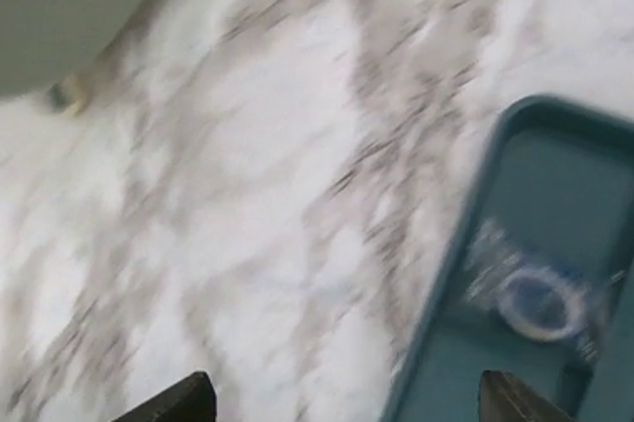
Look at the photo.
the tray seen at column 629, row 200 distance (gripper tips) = 8 inches
